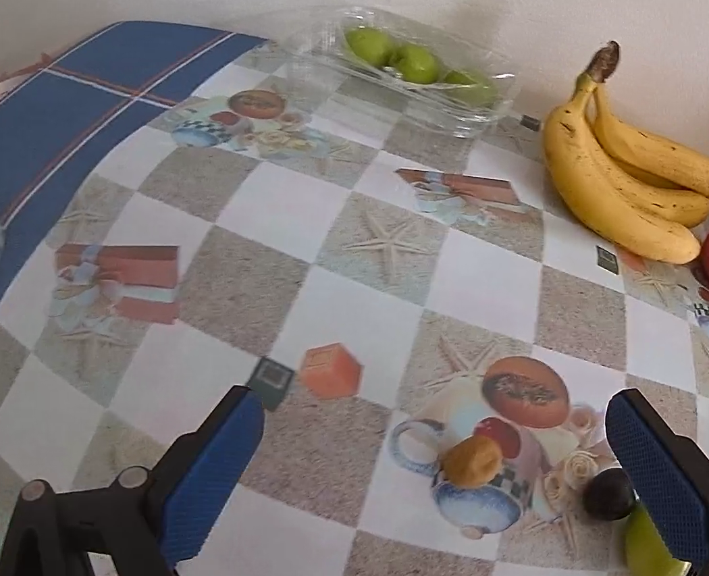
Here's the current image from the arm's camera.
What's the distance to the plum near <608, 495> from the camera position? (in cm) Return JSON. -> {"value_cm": 15.7}
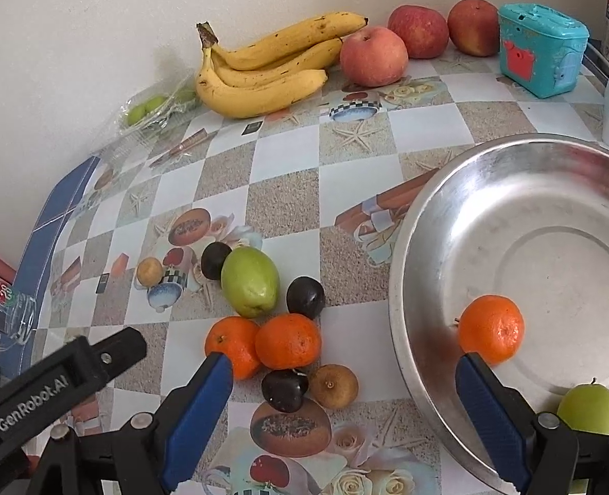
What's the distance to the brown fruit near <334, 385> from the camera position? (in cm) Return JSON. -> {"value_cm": 15.3}
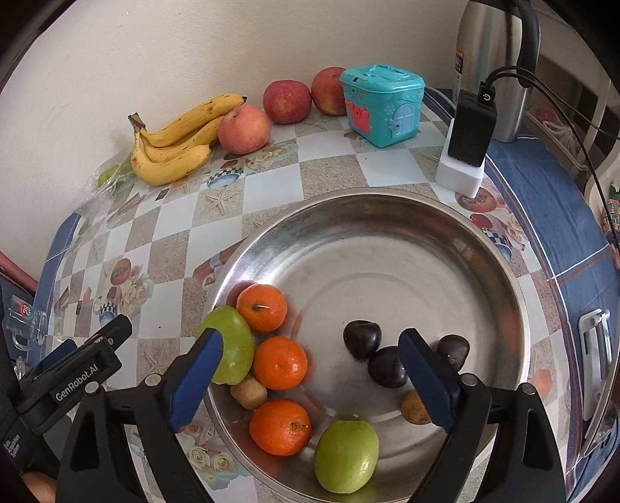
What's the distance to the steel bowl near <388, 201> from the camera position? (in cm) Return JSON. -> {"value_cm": 17.9}
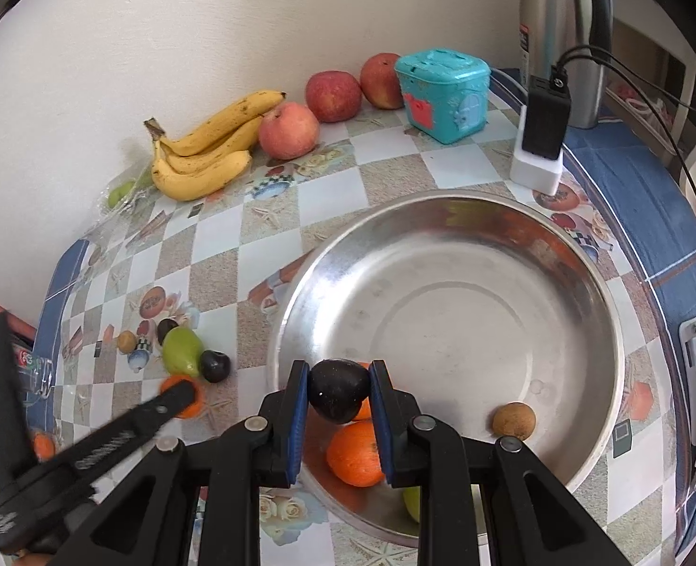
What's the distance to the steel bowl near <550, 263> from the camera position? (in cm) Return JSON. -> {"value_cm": 17.5}
